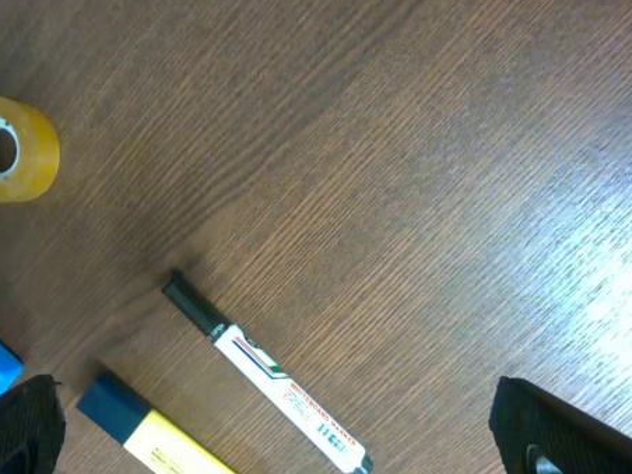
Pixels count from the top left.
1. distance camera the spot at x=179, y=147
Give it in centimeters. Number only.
23.0
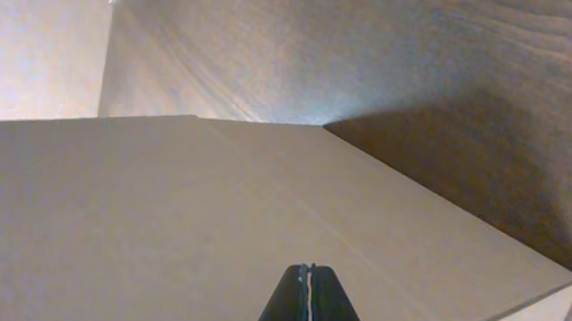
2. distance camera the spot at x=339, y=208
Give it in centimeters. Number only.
18.7
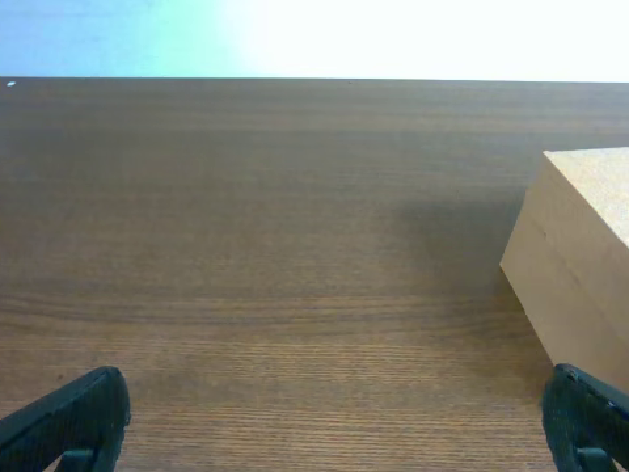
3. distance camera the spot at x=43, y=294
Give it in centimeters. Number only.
31.5
